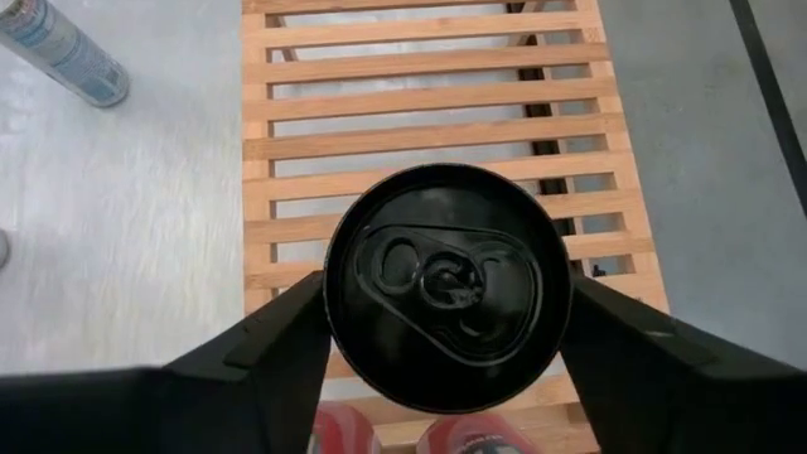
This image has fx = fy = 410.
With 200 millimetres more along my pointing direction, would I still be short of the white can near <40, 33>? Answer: yes
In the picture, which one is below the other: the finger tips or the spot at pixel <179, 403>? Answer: The spot at pixel <179, 403> appears below the finger tips in the picture.
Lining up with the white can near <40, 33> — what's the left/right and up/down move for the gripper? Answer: 313 millimetres left and 89 millimetres up, then it's aligned.
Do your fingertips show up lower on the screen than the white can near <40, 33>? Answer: Yes.
